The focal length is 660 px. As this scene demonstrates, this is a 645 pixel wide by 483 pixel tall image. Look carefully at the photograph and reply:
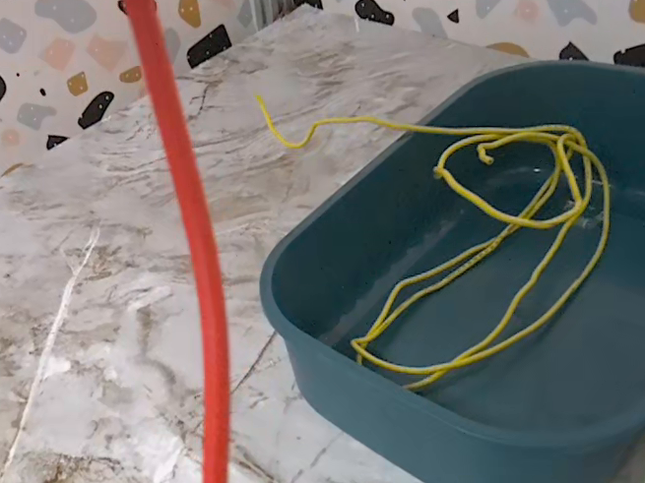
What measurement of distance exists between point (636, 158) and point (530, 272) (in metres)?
0.09

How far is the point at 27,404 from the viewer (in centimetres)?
34.9

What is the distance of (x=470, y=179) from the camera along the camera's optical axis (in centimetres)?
43.1

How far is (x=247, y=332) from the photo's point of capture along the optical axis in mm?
380

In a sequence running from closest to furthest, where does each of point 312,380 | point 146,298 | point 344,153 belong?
point 312,380 < point 146,298 < point 344,153

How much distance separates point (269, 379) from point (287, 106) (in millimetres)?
287

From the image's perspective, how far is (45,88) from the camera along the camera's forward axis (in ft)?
2.10

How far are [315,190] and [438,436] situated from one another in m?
0.26

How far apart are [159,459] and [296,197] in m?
0.22

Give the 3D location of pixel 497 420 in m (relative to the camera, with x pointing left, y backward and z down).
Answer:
(-0.074, -0.317, 0.076)

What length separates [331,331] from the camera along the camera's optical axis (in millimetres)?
362

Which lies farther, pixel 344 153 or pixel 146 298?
pixel 344 153

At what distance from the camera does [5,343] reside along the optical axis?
1.279 feet

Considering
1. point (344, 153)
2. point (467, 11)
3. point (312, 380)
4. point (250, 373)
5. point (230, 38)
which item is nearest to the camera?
point (312, 380)

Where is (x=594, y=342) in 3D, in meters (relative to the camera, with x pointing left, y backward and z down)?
(-0.121, -0.351, 0.048)

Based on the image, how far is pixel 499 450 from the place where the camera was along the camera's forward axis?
240 mm

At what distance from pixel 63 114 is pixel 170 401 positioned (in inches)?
16.51

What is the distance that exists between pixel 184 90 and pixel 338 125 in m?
0.17

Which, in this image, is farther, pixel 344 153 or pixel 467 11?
pixel 467 11

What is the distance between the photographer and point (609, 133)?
0.42 meters

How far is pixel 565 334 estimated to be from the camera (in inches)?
13.98

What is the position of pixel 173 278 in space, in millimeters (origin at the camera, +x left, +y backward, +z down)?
(98, -424, 23)

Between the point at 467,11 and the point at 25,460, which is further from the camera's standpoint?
the point at 467,11
